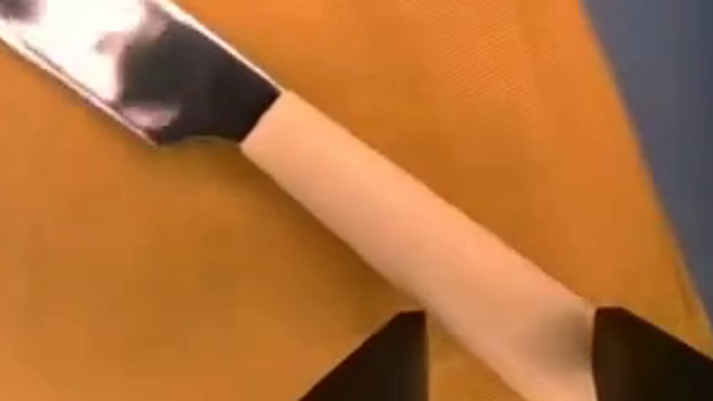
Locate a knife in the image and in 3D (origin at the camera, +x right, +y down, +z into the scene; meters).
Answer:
(240, 119), at (-0.015, -0.011, 0.103)

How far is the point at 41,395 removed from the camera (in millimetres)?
104

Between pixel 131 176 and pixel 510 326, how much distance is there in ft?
0.182

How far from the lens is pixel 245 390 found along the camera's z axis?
0.111m

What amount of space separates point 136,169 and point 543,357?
6.2 centimetres

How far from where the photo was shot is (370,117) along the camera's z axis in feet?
0.358

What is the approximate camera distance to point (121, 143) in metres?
0.103

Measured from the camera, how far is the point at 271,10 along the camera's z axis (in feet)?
0.341

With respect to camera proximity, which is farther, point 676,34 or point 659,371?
point 676,34

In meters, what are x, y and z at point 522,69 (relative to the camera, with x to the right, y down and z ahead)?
(0.025, -0.019, 0.112)

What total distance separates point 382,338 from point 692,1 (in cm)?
7.3

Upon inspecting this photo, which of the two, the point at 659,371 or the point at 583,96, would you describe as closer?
the point at 659,371

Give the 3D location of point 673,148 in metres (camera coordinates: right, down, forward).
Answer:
(0.052, -0.009, 0.122)

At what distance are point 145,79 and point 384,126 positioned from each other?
0.107ft

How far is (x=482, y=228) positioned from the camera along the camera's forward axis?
109mm

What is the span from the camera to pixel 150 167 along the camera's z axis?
0.104 m

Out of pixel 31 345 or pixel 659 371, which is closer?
pixel 659 371

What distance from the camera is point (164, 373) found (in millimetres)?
108
